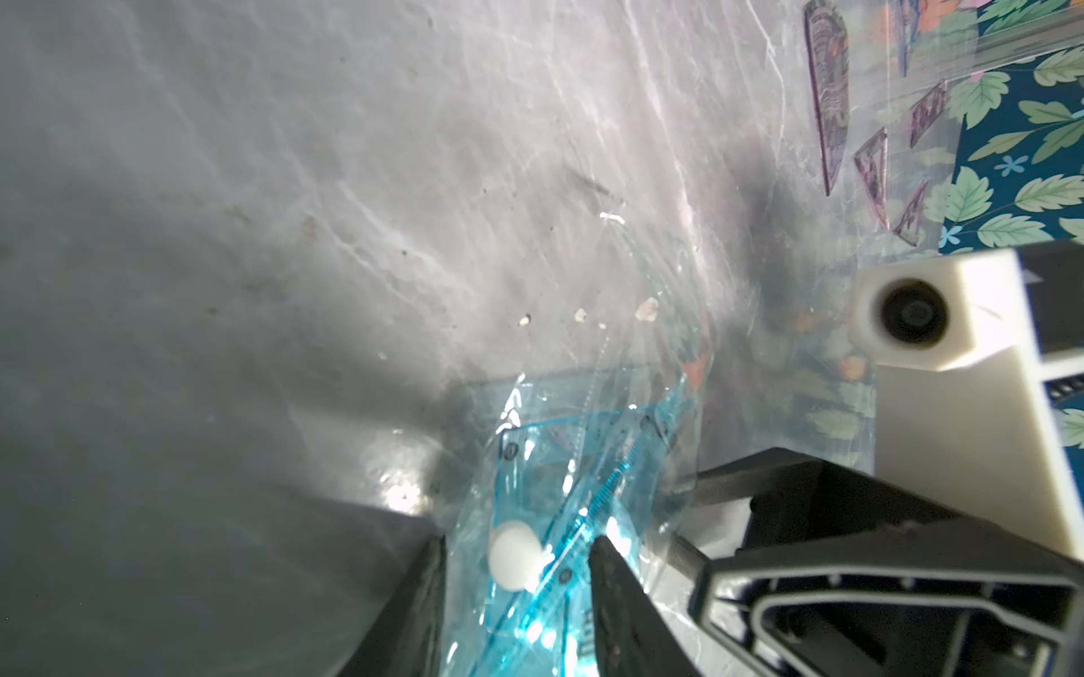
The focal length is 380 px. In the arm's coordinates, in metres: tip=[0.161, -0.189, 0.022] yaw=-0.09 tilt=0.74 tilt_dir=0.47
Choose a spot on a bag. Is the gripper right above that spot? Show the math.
Bag: pixel (546, 497)
Going straight down, the gripper lands at: (504, 537)
Gap right in the picture: about 0.016 m
Gap up in the picture: about 0.004 m
Picture right, in the arm's axes = (cos(yaw), sin(yaw)) = (cos(-0.09), sin(-0.09)) = (0.996, -0.090)
Picture up, in the arm's axes = (-sin(yaw), cos(yaw)) = (0.090, 0.996)
Move = gap right * picture right + gap up * picture up = 0.016 * (0.996, -0.090) + 0.004 * (0.090, 0.996) = (0.016, 0.003) m
New position = tip + move = (0.161, -0.189) + (0.016, 0.003) = (0.177, -0.186) m
Length of the move = sqrt(0.016^2 + 0.003^2) = 0.016 m
Lined up (within 0.02 m)? 0.016 < 0.02, so yes
